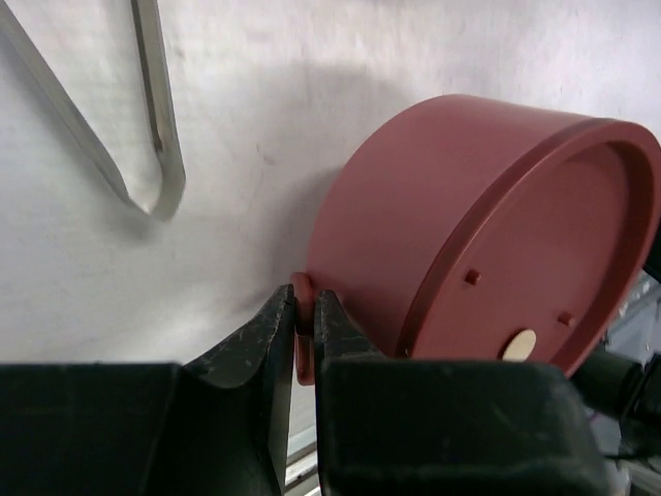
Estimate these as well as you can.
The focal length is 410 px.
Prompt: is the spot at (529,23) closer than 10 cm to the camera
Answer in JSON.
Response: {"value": false}

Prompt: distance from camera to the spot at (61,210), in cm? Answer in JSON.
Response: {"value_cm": 14.7}

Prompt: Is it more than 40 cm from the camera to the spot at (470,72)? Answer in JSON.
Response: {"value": false}

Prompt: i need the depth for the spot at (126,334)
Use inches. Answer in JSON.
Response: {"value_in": 6.7}

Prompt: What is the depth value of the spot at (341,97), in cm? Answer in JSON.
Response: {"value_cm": 20.9}

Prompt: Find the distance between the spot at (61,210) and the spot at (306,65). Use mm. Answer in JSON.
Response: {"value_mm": 124}

